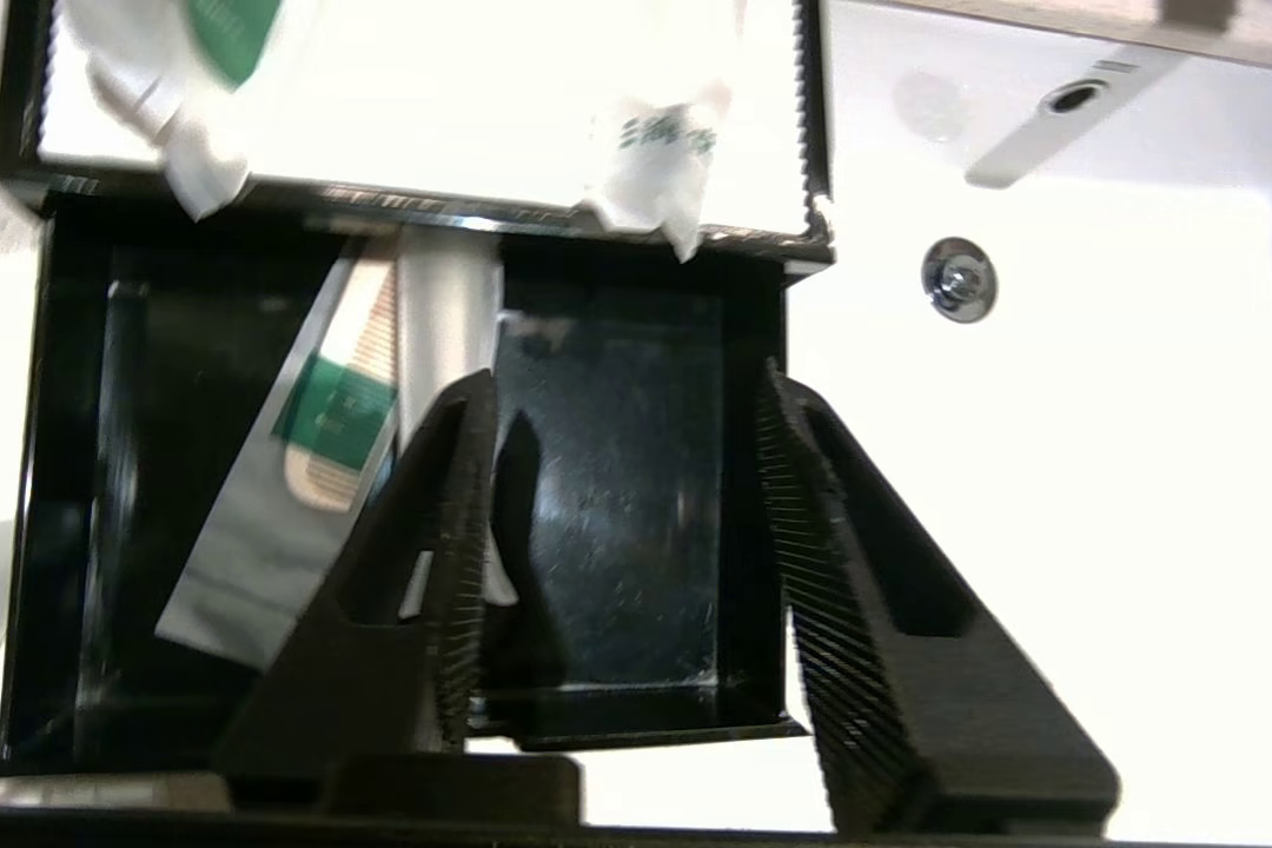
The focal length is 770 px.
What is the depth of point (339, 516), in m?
0.227
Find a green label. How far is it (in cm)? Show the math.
Position in the image: (332, 419)
Edge pixels: (292, 392), (380, 432)
Apparent span = √((380 - 292)² + (432 - 392)²) = 97 px
True span ≈ 2.8 cm
Depth = focal length × true span / apparent span = 770 × 2.8 / 97 = 22.2 cm
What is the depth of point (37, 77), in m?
0.174
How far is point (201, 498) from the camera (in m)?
0.222
